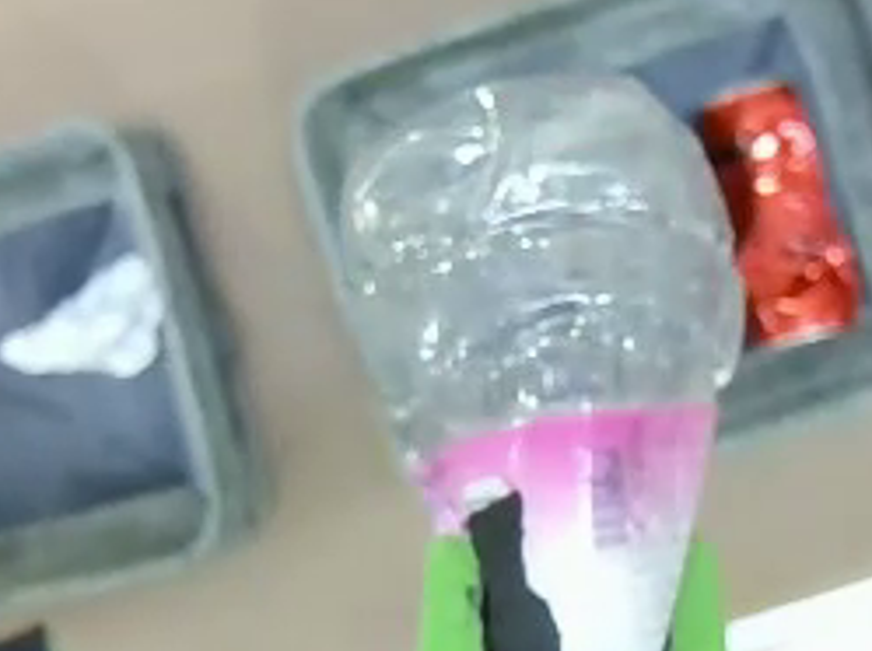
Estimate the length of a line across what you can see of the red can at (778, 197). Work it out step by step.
Actual span ≈ 12.1 cm
Edge pixels: (753, 90), (811, 339)
Apparent span = sqrt((811 - 753)^2 + (339 - 90)^2) = 256 px
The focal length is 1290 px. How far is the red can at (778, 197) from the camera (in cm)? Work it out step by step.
Depth = focal length * actual span / apparent span = 1290 * 12.1 / 256 = 61.0 cm
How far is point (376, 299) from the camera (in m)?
0.139
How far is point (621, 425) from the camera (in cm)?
12.7
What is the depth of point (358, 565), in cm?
67.5
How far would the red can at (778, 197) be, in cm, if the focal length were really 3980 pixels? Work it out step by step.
Depth = focal length * actual span / apparent span = 3980 * 12.1 / 256 = 188.1 cm
